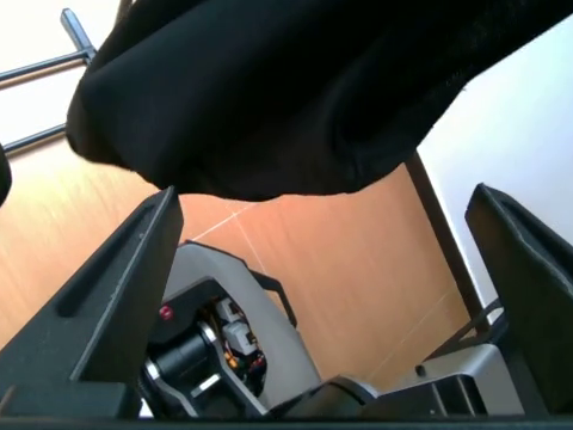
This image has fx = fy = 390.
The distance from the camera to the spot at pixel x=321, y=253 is 1.40 metres.
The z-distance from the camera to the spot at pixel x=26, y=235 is 0.97 metres.
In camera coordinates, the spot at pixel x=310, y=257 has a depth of 1.38 metres.
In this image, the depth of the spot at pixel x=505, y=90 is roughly 1.22 metres.
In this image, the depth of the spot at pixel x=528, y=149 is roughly 1.26 metres.
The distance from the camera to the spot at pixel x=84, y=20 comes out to 1.07 metres.
